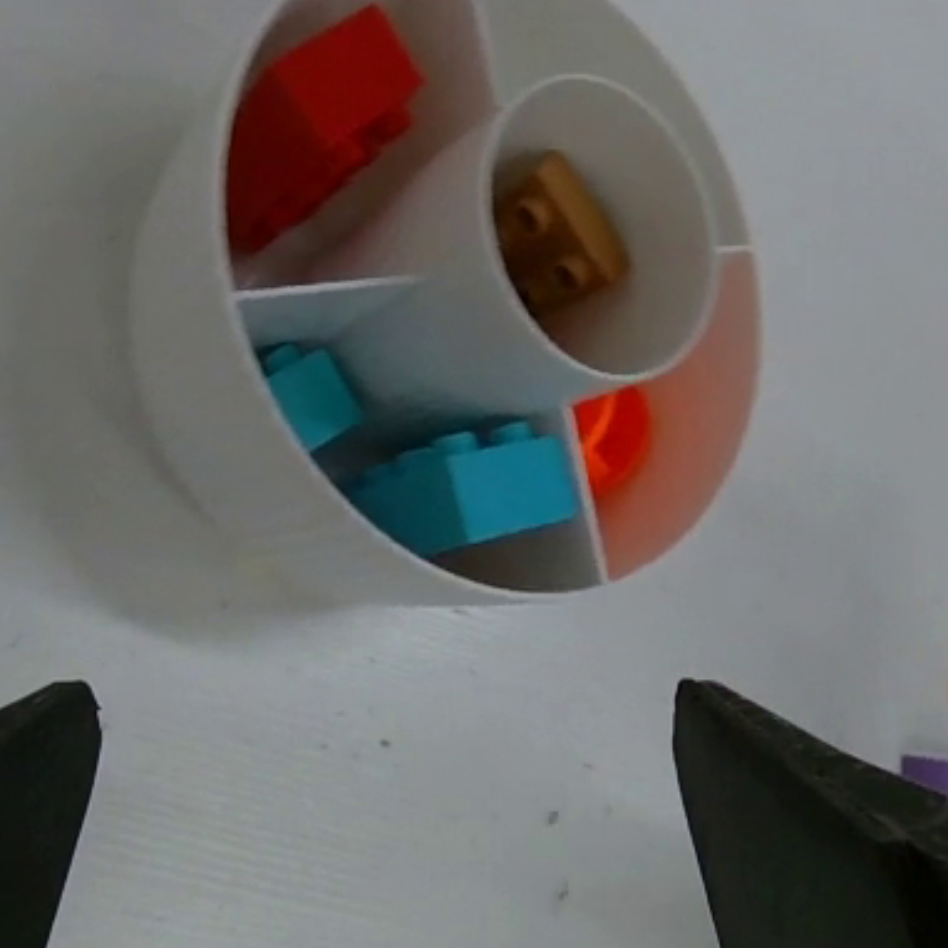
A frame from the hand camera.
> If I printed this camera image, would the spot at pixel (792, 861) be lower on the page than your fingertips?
Yep.
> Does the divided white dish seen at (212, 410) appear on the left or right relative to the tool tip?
Left, as far as I can tell.
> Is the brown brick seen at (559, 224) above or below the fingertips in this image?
In the image, the brown brick seen at (559, 224) is above the fingertips.
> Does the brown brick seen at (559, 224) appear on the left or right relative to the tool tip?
Right, as far as I can tell.
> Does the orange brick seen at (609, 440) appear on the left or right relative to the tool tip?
Right, as far as I can tell.
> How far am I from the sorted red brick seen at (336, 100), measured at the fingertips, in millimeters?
124 mm.
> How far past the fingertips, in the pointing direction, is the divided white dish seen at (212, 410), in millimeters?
75 mm more.
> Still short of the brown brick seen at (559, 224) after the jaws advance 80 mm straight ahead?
Yep
